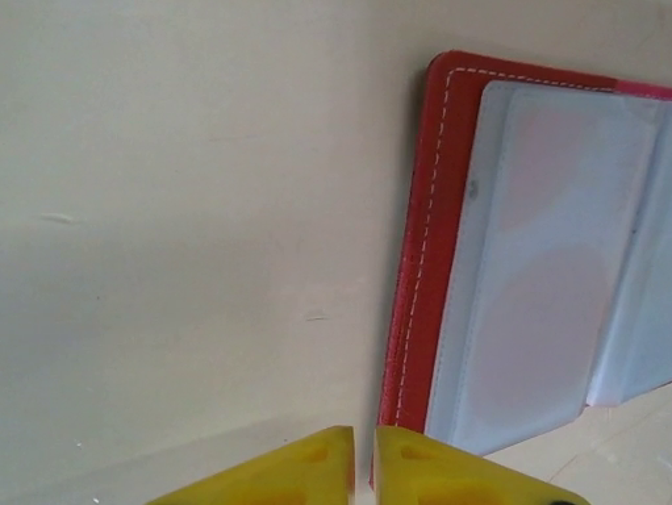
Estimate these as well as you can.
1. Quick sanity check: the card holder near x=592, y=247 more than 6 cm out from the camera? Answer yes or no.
yes
